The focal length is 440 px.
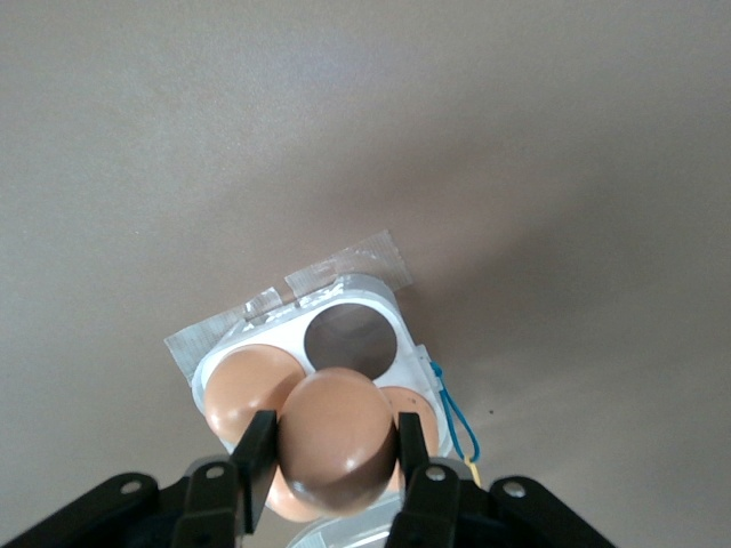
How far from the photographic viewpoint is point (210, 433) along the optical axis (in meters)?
0.246

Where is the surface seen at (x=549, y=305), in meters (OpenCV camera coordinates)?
(0.092, 0.015, 0.223)

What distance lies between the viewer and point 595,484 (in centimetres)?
25.4

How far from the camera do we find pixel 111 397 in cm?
24.0

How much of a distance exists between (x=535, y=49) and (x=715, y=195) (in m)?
0.112

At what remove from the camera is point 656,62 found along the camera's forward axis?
19.1 centimetres

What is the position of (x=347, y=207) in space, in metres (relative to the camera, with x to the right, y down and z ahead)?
(-0.010, -0.032, 0.210)

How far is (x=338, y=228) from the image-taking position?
0.213 m

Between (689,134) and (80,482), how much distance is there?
0.370 meters

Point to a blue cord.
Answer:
[449, 412]

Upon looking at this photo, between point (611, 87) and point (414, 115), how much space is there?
0.088 m

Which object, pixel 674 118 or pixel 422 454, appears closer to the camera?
pixel 422 454

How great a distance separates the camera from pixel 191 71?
0.193 m

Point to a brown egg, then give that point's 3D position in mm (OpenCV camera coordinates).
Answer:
[337,440], at (-10, 52, 139)

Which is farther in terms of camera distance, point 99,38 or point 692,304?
point 692,304

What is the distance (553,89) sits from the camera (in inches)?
7.65

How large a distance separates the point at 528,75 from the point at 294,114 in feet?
0.344

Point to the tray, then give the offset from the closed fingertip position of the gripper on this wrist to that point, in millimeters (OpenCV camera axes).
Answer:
(363, 285), offset (9, -55, 38)

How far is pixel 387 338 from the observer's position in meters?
0.209

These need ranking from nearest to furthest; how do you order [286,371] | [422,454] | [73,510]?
[73,510] < [422,454] < [286,371]
